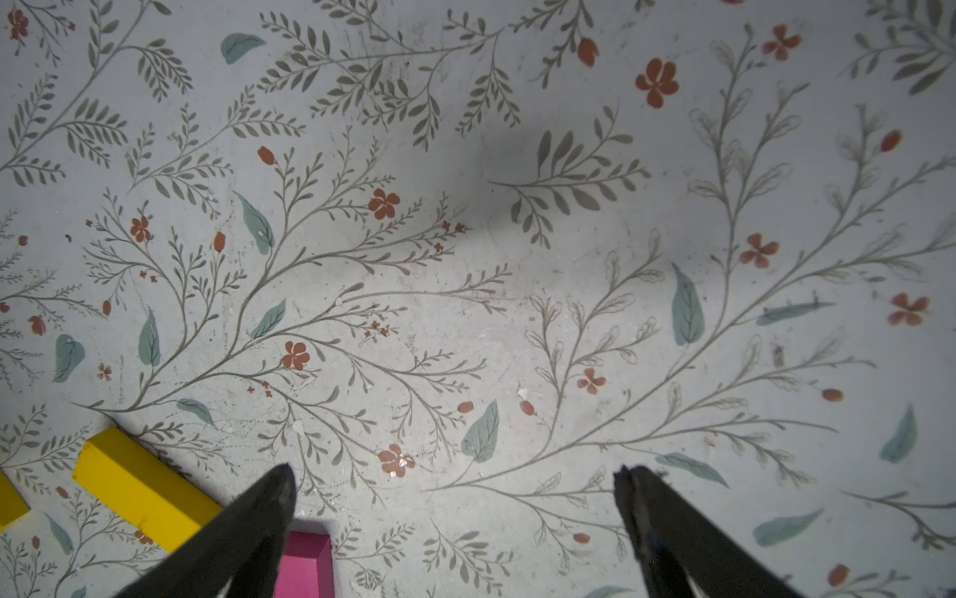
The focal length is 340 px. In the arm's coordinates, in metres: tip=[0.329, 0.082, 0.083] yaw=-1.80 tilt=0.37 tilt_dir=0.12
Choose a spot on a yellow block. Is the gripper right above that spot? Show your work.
Yellow block: pixel (124, 476)
Going straight down, the gripper lands at: (486, 384)
Offset right in the image ≈ -0.200 m
Offset up in the image ≈ -0.057 m
Image right, in the arm's axes = (cos(yaw), sin(yaw)) = (cos(-1.80), sin(-1.80)) = (-0.227, -0.974)
Image up, in the arm's axes = (-sin(yaw), cos(yaw)) = (0.974, -0.227)
Move = offset right × image right + offset up × image up = -0.200 × (-0.227, -0.974) + (-0.057) × (0.974, -0.227) = (-0.010, 0.208) m
Target = tip + move = (0.329, 0.082) + (-0.010, 0.208) = (0.319, 0.290) m
Length of the move = √((-0.010)² + 0.208²) = 0.208 m
Lined up (within 0.02 m)? 0.208 ≥ 0.02, so no
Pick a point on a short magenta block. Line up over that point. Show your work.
Short magenta block: pixel (300, 559)
Going straight down, the gripper lands at: (486, 384)
Offset right in the image ≈ -0.098 m
Offset up in the image ≈ -0.094 m
Image right, in the arm's axes = (cos(yaw), sin(yaw)) = (cos(-1.80), sin(-1.80)) = (-0.227, -0.974)
Image up, in the arm's axes = (-sin(yaw), cos(yaw)) = (0.974, -0.227)
Move = offset right × image right + offset up × image up = -0.098 × (-0.227, -0.974) + (-0.094) × (0.974, -0.227) = (-0.069, 0.117) m
Target = tip + move = (0.329, 0.082) + (-0.069, 0.117) = (0.260, 0.199) m
Length of the move = √((-0.069)² + 0.117²) = 0.136 m
Lined up before moving (within 0.02 m)? 0.136 ≥ 0.02, so no
